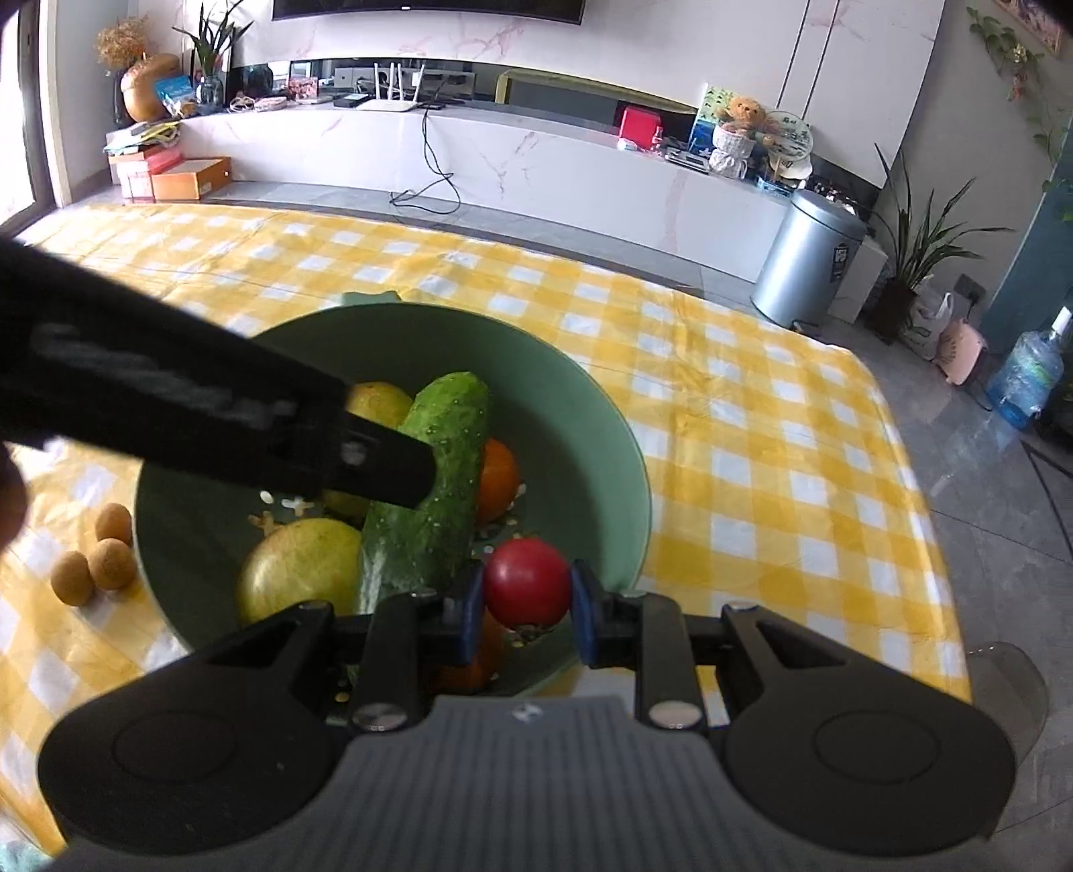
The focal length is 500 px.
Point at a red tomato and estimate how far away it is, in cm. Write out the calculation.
Position in the image: (527, 582)
Endpoints: (524, 537), (529, 626)
Size in pixels = sqrt((529 - 524)**2 + (626 - 537)**2) = 89 px
Physical size ~ 2.4 cm
Distance = focal length * physical size / size in pixels = 500 * 2.4 / 89 = 13.5 cm
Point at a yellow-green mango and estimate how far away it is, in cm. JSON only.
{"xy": [302, 571], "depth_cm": 15.6}
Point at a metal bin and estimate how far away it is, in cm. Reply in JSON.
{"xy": [805, 258], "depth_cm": 119.5}
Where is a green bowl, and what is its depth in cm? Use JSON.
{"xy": [603, 429], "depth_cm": 21.2}
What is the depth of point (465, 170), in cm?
146.9
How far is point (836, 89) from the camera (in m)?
1.130
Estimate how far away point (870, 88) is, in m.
1.076
